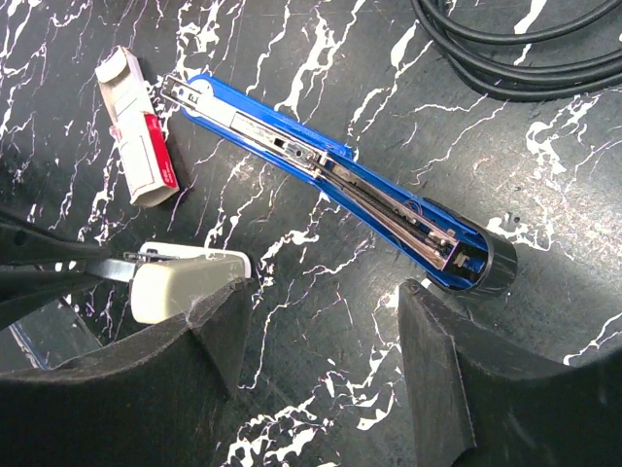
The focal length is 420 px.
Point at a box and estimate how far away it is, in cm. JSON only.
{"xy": [135, 128], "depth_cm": 33.0}
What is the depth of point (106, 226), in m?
0.372
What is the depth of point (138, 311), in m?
0.197
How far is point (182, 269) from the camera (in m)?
0.211
